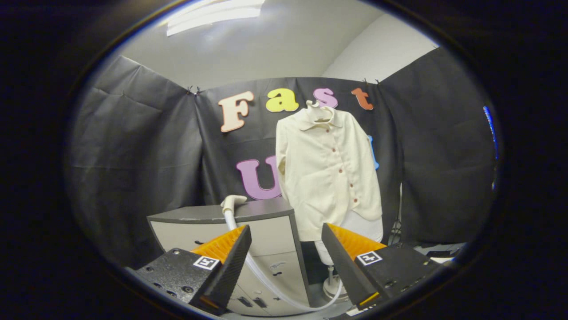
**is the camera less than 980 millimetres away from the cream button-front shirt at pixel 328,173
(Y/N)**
Y

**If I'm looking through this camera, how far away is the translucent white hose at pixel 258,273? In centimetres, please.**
24.7 centimetres

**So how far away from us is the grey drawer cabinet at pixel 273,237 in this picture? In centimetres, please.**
34.8 centimetres

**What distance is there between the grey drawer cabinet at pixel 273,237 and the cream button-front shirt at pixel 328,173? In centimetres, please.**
32.1 centimetres

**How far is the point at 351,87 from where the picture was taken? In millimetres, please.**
1009 millimetres

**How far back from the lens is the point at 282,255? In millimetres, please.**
347 millimetres

